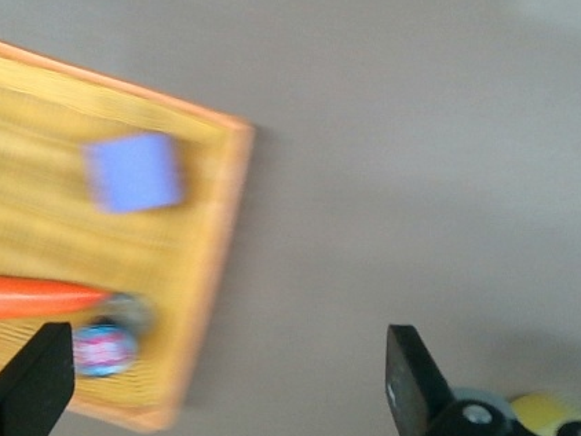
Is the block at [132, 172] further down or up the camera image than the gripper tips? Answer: up
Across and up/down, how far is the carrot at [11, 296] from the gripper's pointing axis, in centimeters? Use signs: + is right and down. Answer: -22, 10
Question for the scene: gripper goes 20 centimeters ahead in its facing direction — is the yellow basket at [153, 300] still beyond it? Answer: yes
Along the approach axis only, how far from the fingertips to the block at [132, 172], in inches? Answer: 11
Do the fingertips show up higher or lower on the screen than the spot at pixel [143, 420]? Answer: higher
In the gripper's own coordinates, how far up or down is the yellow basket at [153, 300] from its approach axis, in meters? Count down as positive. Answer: 0.11
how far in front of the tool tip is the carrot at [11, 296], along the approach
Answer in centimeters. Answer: 32
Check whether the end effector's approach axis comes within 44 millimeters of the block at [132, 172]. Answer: no
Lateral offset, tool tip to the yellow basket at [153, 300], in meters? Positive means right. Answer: -0.10
